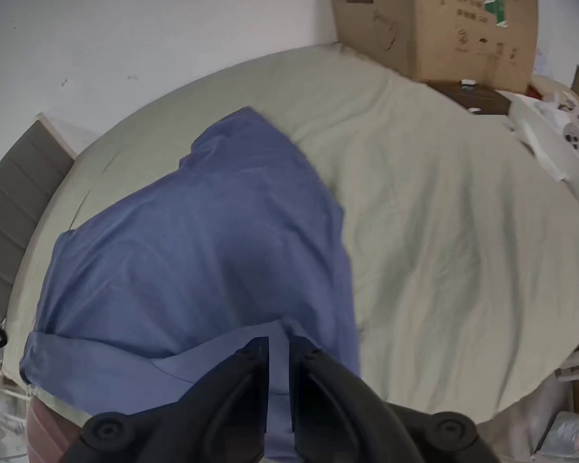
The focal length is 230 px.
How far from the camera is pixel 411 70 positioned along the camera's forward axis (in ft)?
1.410

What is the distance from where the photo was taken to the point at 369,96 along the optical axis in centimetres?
39.9

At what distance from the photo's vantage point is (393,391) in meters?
0.145

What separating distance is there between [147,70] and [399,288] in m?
1.184

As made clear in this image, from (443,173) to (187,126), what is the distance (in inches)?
21.74

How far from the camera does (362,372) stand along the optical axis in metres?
0.160

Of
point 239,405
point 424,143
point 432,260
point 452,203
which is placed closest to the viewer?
point 239,405

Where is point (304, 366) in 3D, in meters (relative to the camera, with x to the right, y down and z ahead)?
(0.006, 0.050, 0.075)

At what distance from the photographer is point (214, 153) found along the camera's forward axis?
1.146ft

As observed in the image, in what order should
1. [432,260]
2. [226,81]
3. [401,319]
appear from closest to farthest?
[401,319] → [432,260] → [226,81]

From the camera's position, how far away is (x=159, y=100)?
0.783 metres

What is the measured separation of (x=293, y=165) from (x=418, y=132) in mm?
217

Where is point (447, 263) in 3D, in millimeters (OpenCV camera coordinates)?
(161, 30, 195)

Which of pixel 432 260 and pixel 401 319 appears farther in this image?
pixel 432 260

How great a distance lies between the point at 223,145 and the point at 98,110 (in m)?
1.039

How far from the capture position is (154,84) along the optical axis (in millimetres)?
784

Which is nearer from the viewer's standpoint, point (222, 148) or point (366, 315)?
point (366, 315)

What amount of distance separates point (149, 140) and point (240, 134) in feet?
1.145

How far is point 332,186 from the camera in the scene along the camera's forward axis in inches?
10.98

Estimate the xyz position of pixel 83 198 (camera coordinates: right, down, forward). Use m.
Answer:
(-0.590, -0.109, 0.473)

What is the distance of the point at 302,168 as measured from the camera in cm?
29.3

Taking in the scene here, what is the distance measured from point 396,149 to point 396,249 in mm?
165
